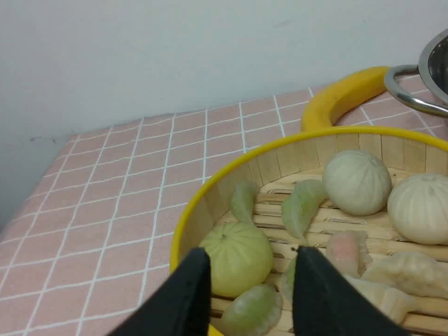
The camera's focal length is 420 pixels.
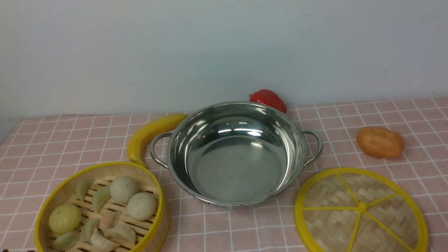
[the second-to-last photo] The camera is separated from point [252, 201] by 0.36 m.
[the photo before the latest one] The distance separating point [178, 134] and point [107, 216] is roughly 0.16 m.
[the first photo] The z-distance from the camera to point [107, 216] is 0.42 m.
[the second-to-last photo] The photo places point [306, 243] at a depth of 0.31 m.
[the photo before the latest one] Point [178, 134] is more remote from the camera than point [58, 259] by 0.15 m.
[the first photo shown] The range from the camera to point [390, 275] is 0.24 m.
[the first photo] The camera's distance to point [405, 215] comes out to 0.27 m.
